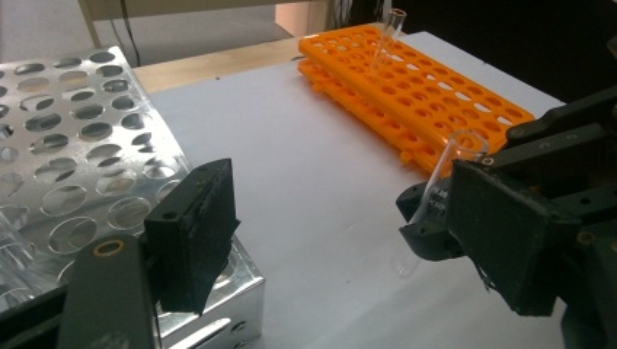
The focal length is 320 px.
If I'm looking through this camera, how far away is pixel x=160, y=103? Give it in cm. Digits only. 33.5
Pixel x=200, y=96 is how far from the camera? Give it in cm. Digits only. 35.1
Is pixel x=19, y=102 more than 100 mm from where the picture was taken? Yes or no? yes
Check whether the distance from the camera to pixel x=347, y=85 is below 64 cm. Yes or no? yes
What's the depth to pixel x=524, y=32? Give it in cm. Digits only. 94.0
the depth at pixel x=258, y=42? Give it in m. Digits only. 1.949
